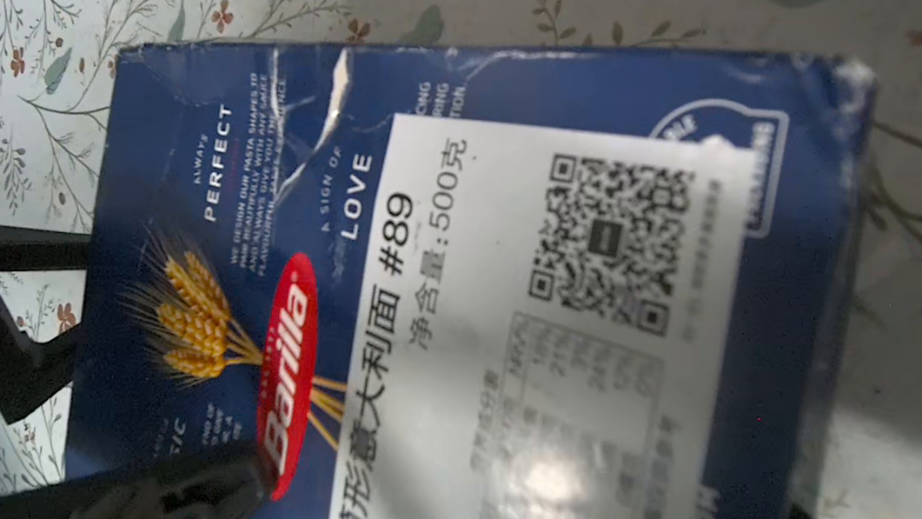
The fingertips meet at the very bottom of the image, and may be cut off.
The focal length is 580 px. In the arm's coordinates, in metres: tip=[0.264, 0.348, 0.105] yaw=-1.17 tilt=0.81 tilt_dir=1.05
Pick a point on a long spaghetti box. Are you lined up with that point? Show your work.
Long spaghetti box: pixel (486, 276)
Going straight down, the gripper lands at: (447, 513)
Gap right in the image ≈ 0.008 m
Gap up in the image ≈ 0.037 m
Image right, in the arm's axes = (cos(yaw), sin(yaw)) = (cos(-1.17), sin(-1.17)) = (0.390, -0.921)
Image up, in the arm's axes = (-sin(yaw), cos(yaw)) = (0.921, 0.390)
Move = gap right × image right + gap up × image up = 0.008 × (0.390, -0.921) + 0.037 × (0.921, 0.390) = (0.037, 0.007) m
New position = tip + move = (0.264, 0.348) + (0.037, 0.007) = (0.301, 0.355) m
Distance to move = √(0.037² + 0.007²) = 0.038 m
Lined up (within 0.02 m)? 0.038 ≥ 0.02, so no
